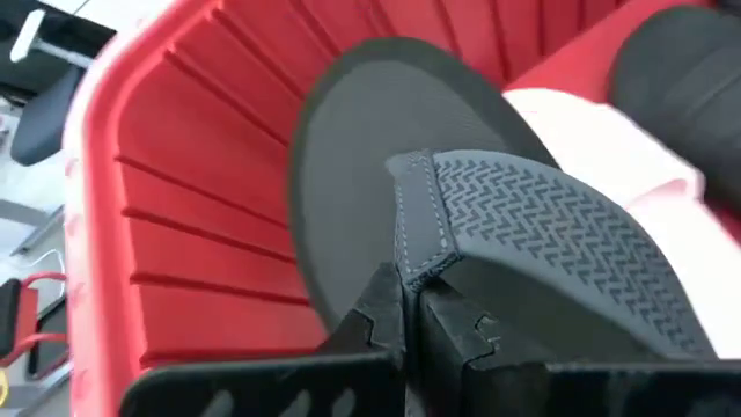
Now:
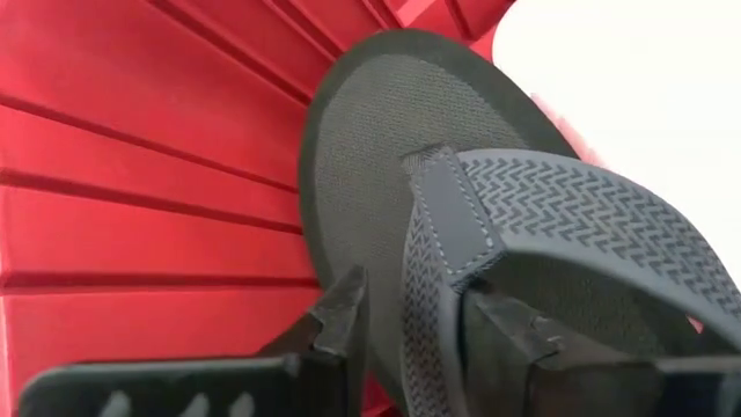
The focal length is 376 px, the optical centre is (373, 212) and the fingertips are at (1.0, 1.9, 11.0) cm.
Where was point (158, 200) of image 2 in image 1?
[194, 229]
